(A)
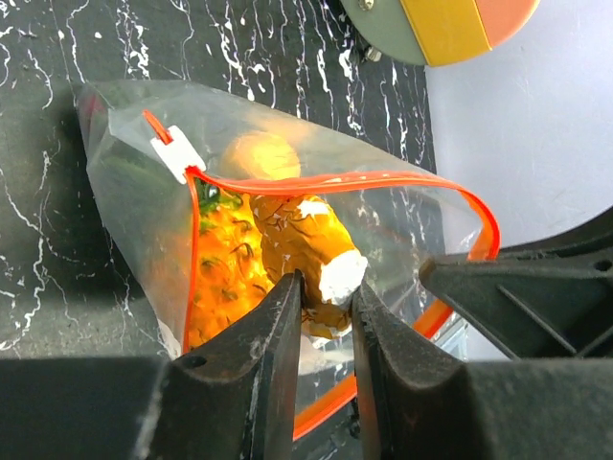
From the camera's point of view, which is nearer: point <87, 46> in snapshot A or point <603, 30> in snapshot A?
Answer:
point <87, 46> in snapshot A
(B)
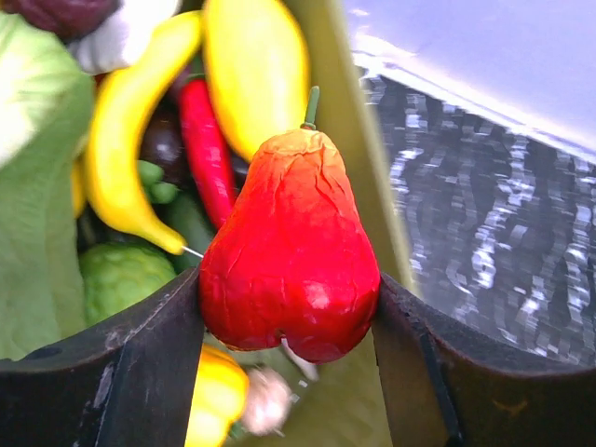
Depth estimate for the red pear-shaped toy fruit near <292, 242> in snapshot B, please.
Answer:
4.5 inches
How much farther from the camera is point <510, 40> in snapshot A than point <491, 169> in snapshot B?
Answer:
6.9 inches
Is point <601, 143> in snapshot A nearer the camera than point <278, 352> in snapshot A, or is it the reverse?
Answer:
point <278, 352> in snapshot A
